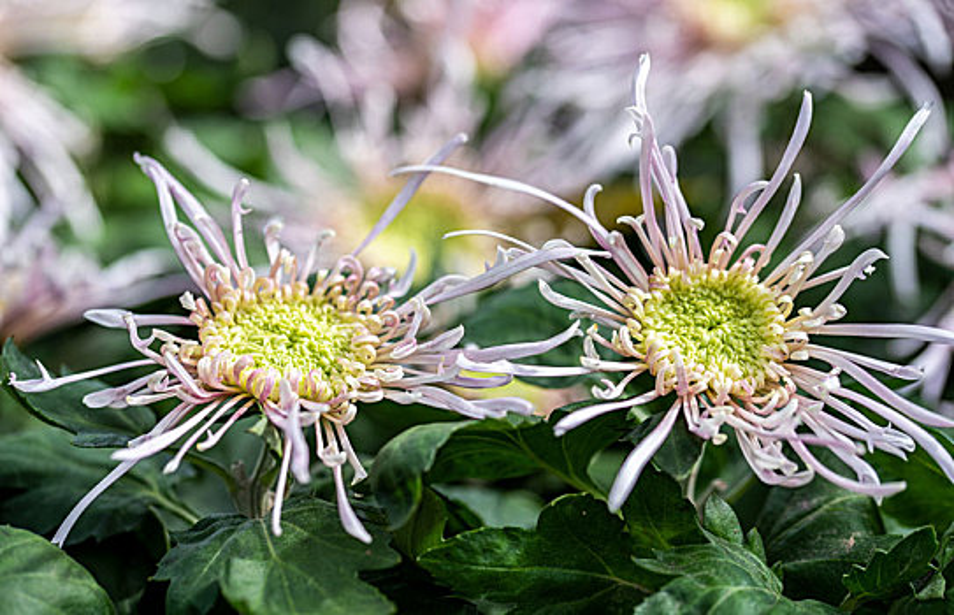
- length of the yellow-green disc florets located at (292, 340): 1.5 inches
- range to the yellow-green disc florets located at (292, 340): 11.4 inches
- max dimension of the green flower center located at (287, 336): 1.2 inches
